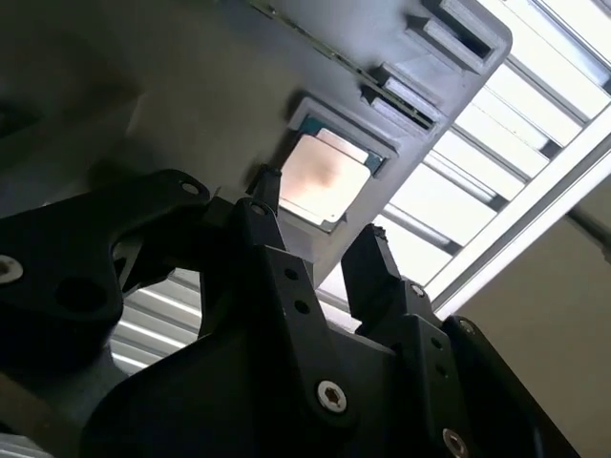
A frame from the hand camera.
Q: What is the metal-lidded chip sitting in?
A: a square recess in the grey fixture
Q: gripper aperture needed for the cpu at (x=325, y=176)?
A: 0.042 metres.
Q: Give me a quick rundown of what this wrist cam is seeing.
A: Black gripper fingers with visible screws reach in from the bottom of the frame toward a square, metal-lidded chip in a grey fixture. The fixture also has slots near its edge, with a thin strip standing in one of them. Bright slatted panels or lights show behind it on the right, with a plain brownish surface beyond.
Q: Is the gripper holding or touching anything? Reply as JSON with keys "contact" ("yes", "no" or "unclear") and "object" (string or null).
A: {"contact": "unclear", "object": "square chip with a metallic lid"}
